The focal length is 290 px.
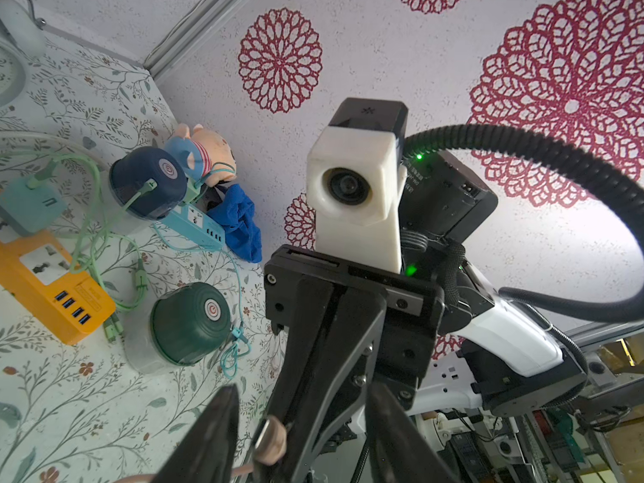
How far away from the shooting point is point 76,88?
0.436 m

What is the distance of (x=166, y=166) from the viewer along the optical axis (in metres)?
0.382

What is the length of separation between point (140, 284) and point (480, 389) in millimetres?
484

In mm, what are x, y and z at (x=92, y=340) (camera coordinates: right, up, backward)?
(-258, -103, -310)

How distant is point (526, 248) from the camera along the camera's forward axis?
0.678m

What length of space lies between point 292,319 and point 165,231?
0.426 meters

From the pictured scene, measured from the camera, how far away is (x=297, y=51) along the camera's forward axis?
651 mm

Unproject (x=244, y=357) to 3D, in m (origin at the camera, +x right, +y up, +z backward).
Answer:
(-0.142, -0.196, -0.516)

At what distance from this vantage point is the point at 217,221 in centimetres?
57.7

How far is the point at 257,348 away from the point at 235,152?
1.487 ft

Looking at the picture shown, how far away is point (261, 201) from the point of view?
746 mm

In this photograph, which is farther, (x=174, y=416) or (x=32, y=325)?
(x=174, y=416)

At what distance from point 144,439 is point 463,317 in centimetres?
35.9

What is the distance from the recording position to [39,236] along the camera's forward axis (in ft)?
0.916

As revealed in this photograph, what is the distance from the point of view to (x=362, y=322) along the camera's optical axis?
0.130 meters

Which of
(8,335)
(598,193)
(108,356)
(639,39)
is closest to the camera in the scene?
(598,193)

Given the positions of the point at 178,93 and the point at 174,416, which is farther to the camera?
the point at 178,93

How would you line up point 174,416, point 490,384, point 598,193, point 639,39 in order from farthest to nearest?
point 639,39
point 490,384
point 174,416
point 598,193

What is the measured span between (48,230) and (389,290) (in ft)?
1.272

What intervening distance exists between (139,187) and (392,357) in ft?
1.155

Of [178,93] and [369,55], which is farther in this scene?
[178,93]

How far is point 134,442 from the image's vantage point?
0.305m

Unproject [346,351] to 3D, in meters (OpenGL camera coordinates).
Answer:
(0.010, -0.043, -0.122)
